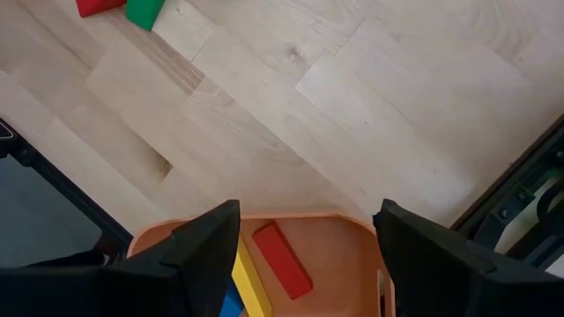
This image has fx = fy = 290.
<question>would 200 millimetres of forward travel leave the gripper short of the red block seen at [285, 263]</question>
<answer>no</answer>
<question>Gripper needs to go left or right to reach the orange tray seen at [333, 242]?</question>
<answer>right</answer>
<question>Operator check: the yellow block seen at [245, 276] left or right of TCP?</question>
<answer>left</answer>
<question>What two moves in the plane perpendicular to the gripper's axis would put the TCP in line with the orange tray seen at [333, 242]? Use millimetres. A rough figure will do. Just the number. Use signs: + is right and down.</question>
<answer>+39, +122</answer>
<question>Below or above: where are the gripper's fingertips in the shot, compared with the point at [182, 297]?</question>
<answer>above</answer>
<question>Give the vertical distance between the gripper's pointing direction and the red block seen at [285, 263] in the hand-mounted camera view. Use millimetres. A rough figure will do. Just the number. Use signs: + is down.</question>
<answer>+137</answer>
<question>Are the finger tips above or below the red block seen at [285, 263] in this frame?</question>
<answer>above</answer>
